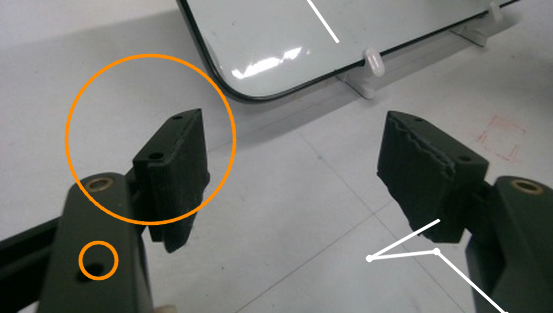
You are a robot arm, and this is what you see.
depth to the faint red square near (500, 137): 21.8 centimetres.
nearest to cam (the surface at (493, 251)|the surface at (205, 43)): The surface at (493, 251).
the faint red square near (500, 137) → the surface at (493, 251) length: 20.0 centimetres.
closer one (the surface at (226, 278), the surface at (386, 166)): The surface at (386, 166).
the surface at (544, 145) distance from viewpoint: 21.7 centimetres.
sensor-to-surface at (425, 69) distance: 26.5 centimetres.
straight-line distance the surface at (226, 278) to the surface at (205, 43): 12.9 centimetres.
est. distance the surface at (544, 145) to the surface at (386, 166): 20.0 centimetres.
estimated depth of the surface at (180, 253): 14.7 centimetres.
